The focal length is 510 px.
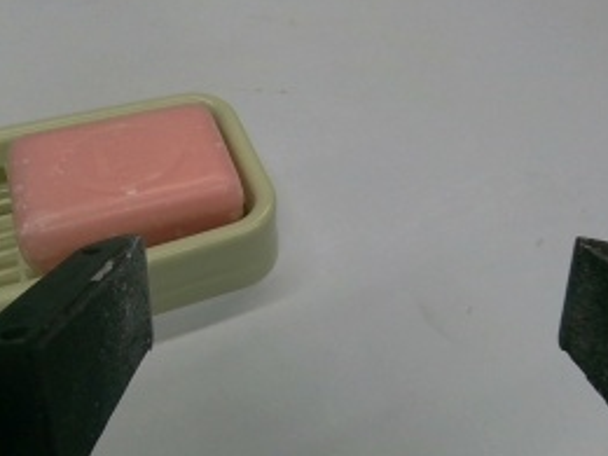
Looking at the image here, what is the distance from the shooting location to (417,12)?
348 millimetres

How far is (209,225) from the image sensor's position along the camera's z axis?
18.6cm

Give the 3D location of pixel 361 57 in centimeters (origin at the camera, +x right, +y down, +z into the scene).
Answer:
(3.5, -10.4, 31.0)

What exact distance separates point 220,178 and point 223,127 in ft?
0.140

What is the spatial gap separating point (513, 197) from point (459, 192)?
0.027m

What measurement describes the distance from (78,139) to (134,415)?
100mm

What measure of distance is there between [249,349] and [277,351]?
0.011 m

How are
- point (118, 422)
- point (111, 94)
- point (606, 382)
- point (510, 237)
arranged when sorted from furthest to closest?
point (111, 94)
point (510, 237)
point (118, 422)
point (606, 382)

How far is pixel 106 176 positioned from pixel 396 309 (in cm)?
12.1

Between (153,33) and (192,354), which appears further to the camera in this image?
(153,33)

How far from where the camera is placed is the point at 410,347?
0.642 feet

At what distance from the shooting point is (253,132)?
0.860 ft

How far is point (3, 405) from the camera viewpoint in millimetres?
62

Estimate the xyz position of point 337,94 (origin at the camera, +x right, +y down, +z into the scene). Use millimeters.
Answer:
(19, -75, 286)

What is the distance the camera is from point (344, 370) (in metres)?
0.188

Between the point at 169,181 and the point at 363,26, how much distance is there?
0.687 ft

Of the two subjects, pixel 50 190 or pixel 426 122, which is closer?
pixel 50 190

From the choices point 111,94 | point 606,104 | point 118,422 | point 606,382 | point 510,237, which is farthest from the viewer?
point 606,104

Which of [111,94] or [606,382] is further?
[111,94]

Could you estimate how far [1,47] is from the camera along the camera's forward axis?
28.7 centimetres

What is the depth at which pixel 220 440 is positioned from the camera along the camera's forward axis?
16.9 cm

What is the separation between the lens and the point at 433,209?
9.43 inches

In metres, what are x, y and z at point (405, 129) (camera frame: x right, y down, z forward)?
(0.055, -0.053, 0.273)
